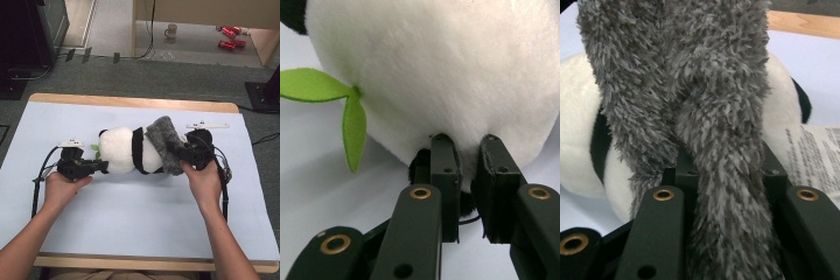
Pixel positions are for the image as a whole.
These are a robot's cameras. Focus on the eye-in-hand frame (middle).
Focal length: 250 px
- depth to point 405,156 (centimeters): 12.0
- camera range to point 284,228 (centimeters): 12.3
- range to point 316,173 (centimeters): 14.1
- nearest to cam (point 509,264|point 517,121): point 517,121
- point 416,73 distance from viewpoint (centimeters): 9.9
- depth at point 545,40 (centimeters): 10.2
